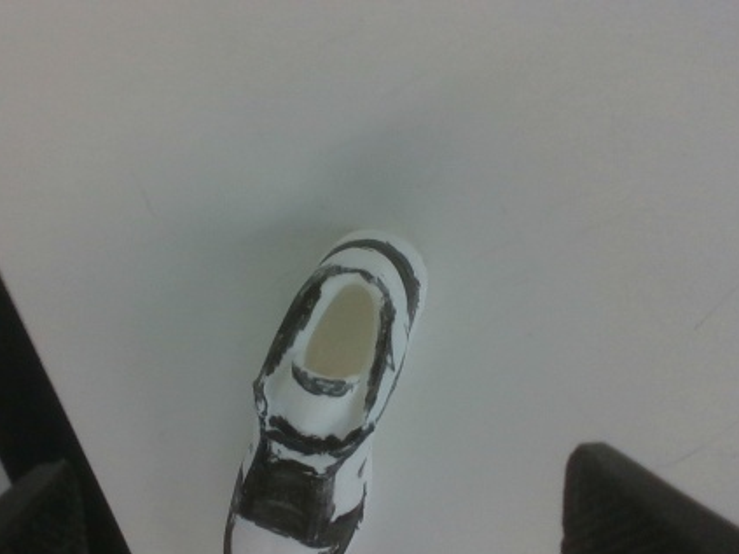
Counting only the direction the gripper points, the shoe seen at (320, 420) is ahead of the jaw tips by 0.137 m.
